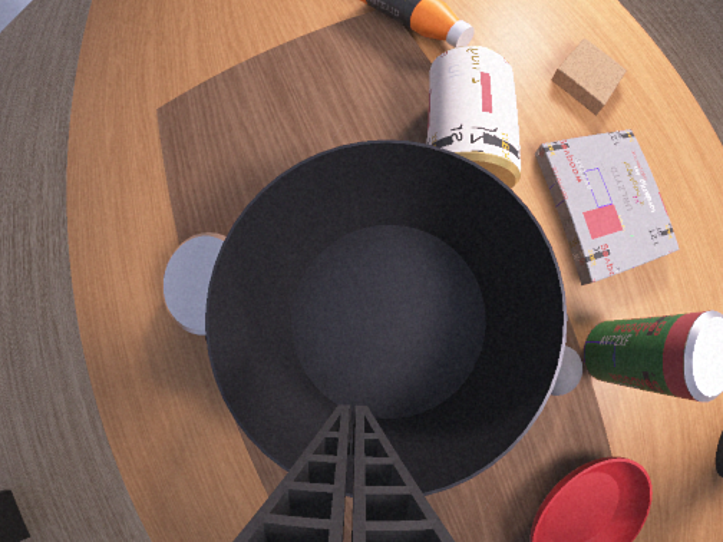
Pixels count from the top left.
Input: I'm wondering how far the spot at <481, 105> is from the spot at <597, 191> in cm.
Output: 14
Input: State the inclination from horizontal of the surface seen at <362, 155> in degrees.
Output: 88
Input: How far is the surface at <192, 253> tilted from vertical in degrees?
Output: 90
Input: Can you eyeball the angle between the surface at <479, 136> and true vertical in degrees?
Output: 87
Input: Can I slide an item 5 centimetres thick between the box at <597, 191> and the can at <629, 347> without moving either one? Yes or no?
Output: No.
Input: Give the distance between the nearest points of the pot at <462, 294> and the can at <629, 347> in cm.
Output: 7
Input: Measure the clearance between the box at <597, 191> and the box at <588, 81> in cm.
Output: 3
